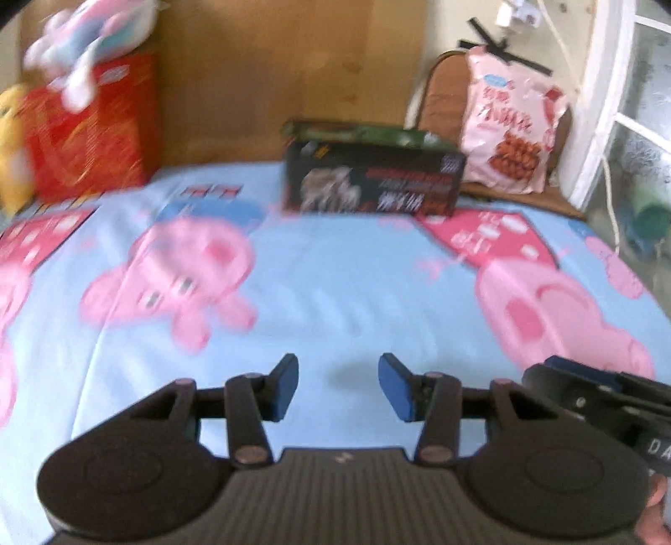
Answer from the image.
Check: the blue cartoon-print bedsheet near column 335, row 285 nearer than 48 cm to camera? Yes.
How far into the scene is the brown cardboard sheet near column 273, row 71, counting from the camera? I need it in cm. 37.5 cm.
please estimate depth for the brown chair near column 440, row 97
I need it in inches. 17.0 in.
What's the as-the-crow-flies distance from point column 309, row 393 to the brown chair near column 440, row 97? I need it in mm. 494 mm.
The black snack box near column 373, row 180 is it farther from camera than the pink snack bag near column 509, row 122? No.
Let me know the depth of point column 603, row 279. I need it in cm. 30.5 cm.
